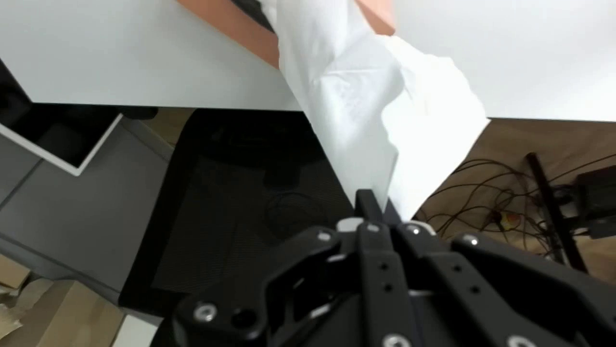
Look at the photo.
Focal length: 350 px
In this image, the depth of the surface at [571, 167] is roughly 157.0 centimetres.
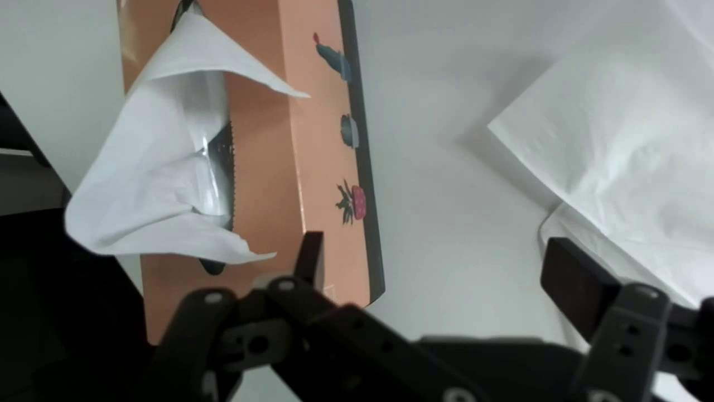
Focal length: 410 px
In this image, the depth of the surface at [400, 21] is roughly 31.5 centimetres.
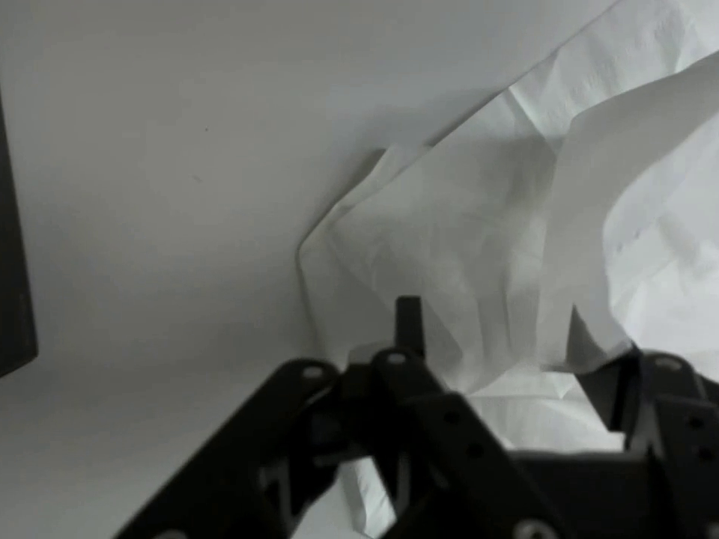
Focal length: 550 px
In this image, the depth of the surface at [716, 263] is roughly 26.2 centimetres.
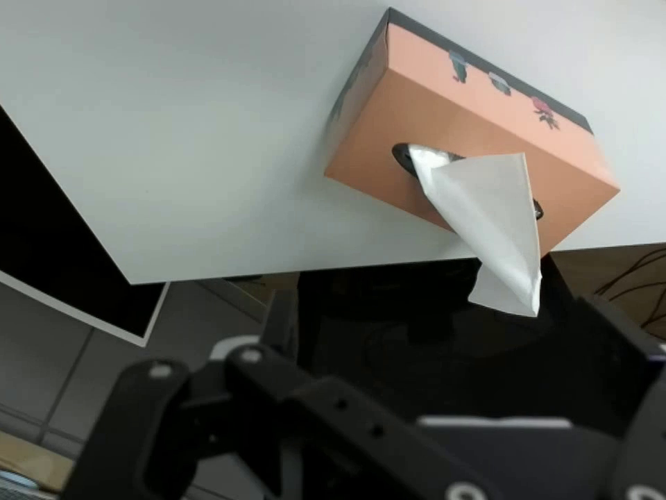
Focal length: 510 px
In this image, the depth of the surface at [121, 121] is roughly 57.2 centimetres.
